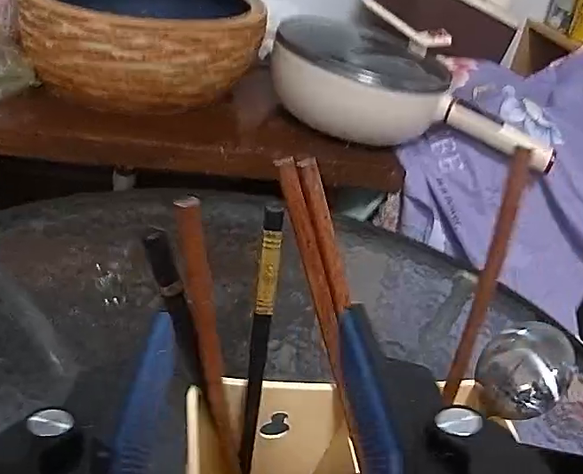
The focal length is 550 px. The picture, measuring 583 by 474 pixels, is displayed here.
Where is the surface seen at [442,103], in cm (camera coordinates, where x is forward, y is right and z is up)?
(76.7, 22.4, 19.2)

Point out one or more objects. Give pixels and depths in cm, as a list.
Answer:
- cream lidded pan (362, 88): 71.1 cm
- metal spoon (526, 368): 23.3 cm
- woven basin (141, 44): 62.2 cm
- wooden stand (126, 132): 67.8 cm

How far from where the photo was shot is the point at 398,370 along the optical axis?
3.80 inches

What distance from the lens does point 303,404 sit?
0.23 meters

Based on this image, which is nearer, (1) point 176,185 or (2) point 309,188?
(2) point 309,188

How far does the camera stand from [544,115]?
813mm

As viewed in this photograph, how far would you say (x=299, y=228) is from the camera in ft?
0.66

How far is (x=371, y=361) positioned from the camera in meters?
0.10

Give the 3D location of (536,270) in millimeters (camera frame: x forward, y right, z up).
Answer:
(752, 363, -56)

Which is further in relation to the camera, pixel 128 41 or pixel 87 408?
pixel 128 41

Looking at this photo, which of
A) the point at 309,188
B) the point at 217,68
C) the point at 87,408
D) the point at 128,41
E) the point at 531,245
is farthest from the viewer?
the point at 531,245

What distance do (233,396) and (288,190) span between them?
0.09 m

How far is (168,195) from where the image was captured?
1.943 ft

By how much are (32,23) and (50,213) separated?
30.5 cm

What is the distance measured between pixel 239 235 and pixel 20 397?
0.947 ft

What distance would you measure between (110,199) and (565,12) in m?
1.12

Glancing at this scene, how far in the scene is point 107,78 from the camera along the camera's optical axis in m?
0.65

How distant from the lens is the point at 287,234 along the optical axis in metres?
0.59
